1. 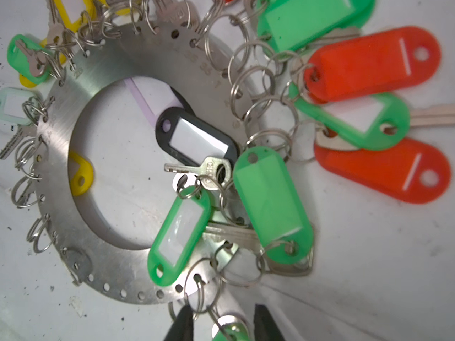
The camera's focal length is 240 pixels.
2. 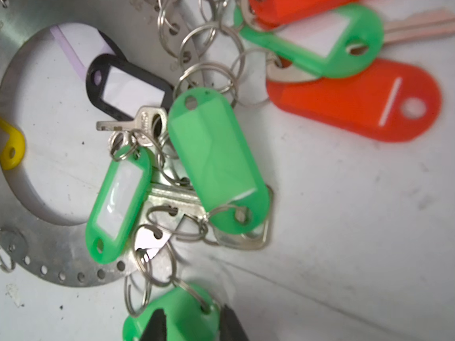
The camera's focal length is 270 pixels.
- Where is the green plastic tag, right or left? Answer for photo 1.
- Right
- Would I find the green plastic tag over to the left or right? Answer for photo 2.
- Left
